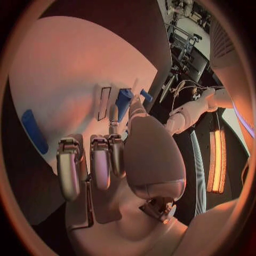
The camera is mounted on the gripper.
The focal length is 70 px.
Q1. Check whether the distance from the camera to the blue peg at (123, 100) exceeds 30 cm. True or false?
A1. false

Q2. What's the camera depth reading for point (93, 117), in centimetres? Digits only.
A2. 13.3

Q3. Tell me the distance from the camera to point (107, 52). (in centimetres) Digits only.
A3. 7.8

Q4. the depth at point (174, 126), in centimetres? Digits only.
A4. 32.6

Q5. Which of these two is further from the camera: point (179, 70), point (134, 92)?
A5. point (179, 70)

Q6. Could you check if point (72, 106) is closer to the camera than 4 cm? True or false?
A6. false

